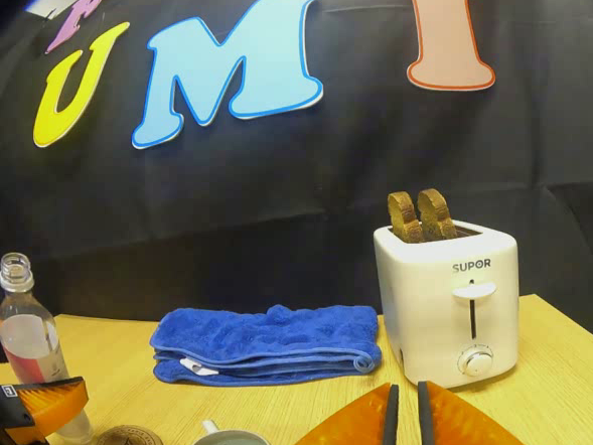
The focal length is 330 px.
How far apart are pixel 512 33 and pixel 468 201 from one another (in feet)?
1.30

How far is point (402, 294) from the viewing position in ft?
0.86

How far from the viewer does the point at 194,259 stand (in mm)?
546

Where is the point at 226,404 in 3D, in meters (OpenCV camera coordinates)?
(-0.096, 0.217, 0.303)

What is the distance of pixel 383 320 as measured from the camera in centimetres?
46.9

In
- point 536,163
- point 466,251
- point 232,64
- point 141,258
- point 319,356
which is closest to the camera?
point 466,251

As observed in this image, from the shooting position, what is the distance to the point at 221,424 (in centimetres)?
26.5

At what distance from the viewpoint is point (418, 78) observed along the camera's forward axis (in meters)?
0.45

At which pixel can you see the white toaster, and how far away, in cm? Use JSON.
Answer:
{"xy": [453, 304], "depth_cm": 23.8}

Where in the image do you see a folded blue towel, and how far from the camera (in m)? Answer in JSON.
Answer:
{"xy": [267, 341], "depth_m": 0.404}

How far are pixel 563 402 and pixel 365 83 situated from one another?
1.772ft

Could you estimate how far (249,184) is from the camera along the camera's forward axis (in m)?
0.51

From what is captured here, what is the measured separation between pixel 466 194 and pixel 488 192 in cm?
3.9

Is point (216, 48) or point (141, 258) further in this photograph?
point (141, 258)

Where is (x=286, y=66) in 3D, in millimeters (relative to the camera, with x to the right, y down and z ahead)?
(-37, -284, 478)

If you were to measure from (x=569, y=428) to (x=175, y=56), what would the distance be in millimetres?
802

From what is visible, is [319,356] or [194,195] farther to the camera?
[194,195]

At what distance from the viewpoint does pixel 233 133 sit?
0.51 meters

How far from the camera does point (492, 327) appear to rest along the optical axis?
233 millimetres
